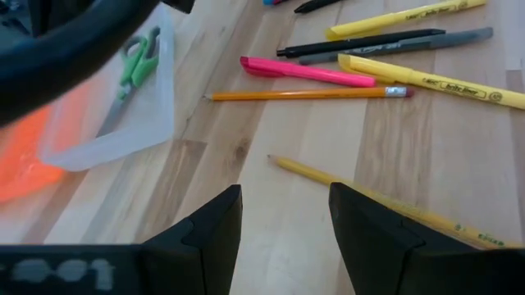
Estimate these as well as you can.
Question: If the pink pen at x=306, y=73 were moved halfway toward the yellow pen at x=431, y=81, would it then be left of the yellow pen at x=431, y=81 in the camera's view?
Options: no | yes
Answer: yes

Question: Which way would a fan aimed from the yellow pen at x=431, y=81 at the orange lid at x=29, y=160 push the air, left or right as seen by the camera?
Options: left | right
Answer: left

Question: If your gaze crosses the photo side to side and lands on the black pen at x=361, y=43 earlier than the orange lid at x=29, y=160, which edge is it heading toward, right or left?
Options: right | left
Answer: left

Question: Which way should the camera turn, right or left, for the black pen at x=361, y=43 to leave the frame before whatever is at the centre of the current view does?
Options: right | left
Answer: left

